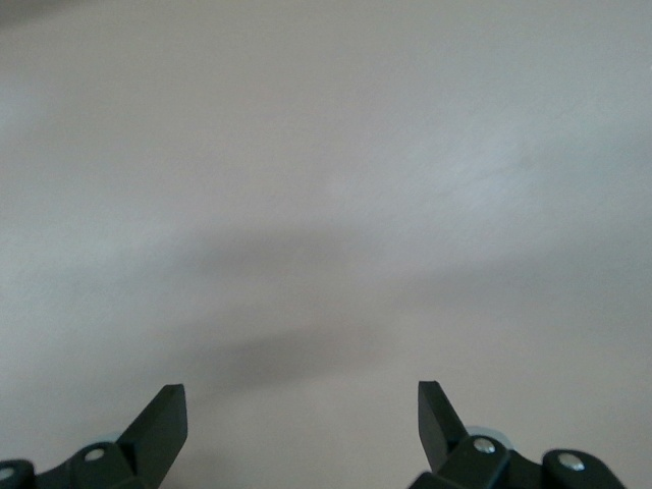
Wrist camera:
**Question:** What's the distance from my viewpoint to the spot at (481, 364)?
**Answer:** About 30.4 centimetres.

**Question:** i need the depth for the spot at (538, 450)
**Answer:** Its depth is about 30.7 centimetres.

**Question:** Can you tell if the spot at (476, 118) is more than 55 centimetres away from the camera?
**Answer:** no

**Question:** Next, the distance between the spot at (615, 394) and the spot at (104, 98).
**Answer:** About 45.7 centimetres, straight-line.

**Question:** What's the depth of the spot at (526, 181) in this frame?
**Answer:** Approximately 29.4 centimetres.

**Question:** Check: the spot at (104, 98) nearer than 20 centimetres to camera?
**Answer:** no

